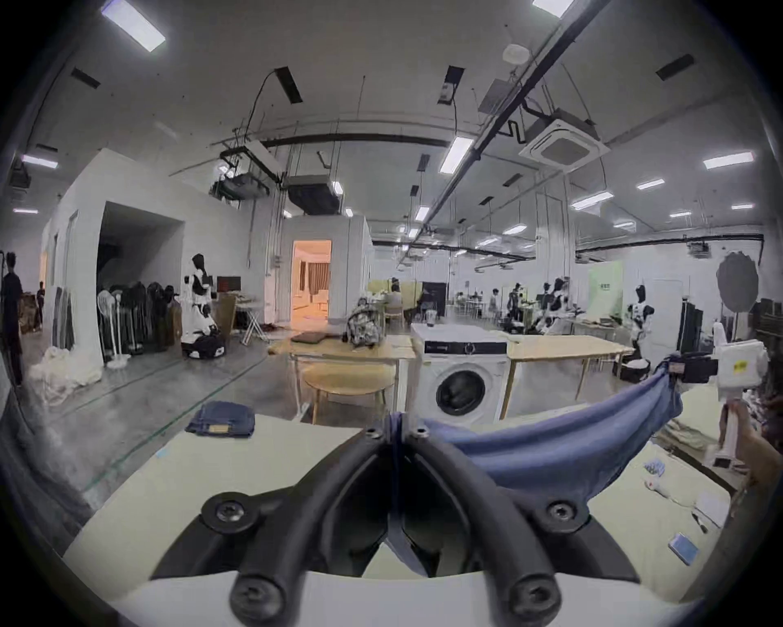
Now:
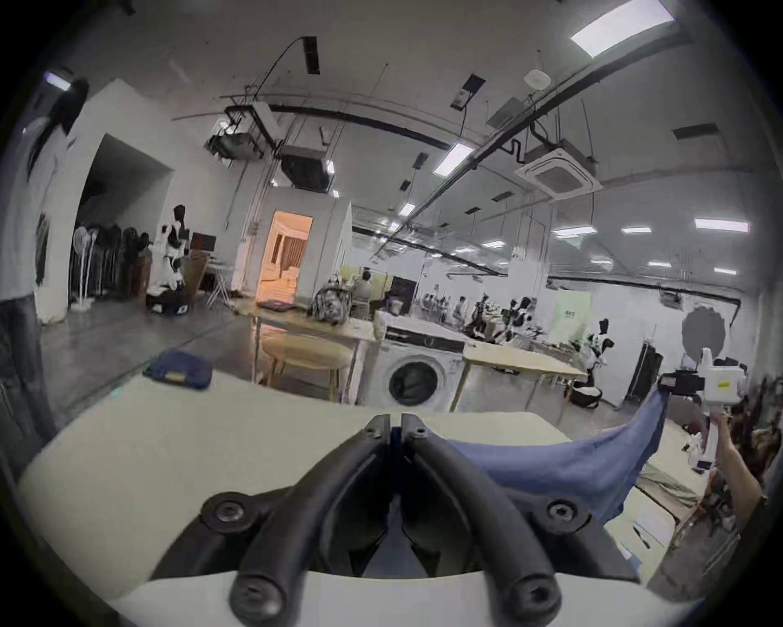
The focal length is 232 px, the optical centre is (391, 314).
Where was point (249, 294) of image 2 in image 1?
[284, 325]
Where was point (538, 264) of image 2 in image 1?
[563, 241]
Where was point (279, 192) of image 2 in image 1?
[293, 221]
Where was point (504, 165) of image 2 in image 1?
[506, 148]
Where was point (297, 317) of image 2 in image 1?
[333, 346]
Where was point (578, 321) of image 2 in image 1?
[614, 292]
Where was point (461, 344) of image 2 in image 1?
[504, 345]
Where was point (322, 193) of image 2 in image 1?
[335, 214]
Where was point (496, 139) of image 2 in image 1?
[493, 124]
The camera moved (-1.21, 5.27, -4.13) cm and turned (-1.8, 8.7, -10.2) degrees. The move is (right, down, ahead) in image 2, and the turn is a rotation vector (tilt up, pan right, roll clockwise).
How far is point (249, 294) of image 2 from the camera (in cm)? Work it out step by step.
In image 1: (284, 325)
Lens distortion: too large to triangulate
Depth ≈ 533.0 cm
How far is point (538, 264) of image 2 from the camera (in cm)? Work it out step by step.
In image 1: (563, 241)
Lens distortion: too large to triangulate
Depth ≈ 615.9 cm
